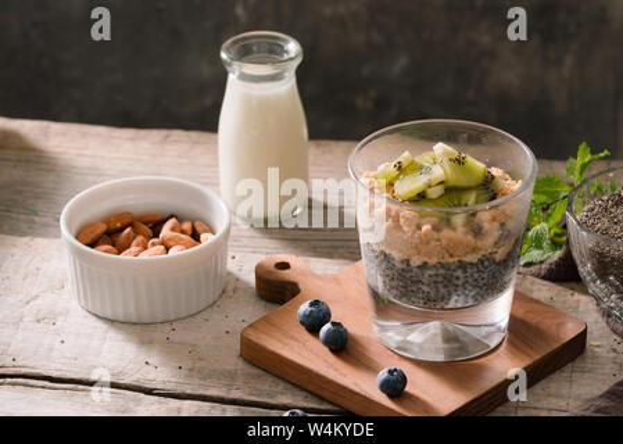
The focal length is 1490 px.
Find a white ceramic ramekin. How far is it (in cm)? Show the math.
Pixel: (153, 272)
Endpoints: (68, 255), (226, 249)
Span in pixels = sqrt((226 - 68)^2 + (255 - 249)^2) = 158 px
Physical span ≈ 8.1 cm
Depth = focal length * physical span / span in pixels = 1490 * 8.1 / 158 = 76.4 cm
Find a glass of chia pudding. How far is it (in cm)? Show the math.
Pixel: (440, 233)
Endpoints: (440, 358), (443, 120)
Span in pixels = sqrt((443 - 440)^2 + (358 - 120)^2) = 238 px
Physical span ≈ 11.3 cm
Depth = focal length * physical span / span in pixels = 1490 * 11.3 / 238 = 70.7 cm
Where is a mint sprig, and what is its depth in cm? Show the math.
Pixel: (552, 208)
Endpoints: (525, 265), (584, 142)
Span in pixels = sqrt((584 - 525)^2 + (265 - 142)^2) = 136 px
Physical span ≈ 7.4 cm
Depth = focal length * physical span / span in pixels = 1490 * 7.4 / 136 = 81.1 cm
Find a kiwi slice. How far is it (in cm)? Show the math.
Pixel: (459, 167)
Endpoints: (433, 149), (482, 182)
Span in pixels = sqrt((482 - 433)^2 + (182 - 149)^2) = 59 px
Physical span ≈ 2.8 cm
Depth = focal length * physical span / span in pixels = 1490 * 2.8 / 59 = 70.7 cm
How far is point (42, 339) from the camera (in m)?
0.754
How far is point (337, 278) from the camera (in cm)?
78.8
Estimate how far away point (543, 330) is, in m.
0.743
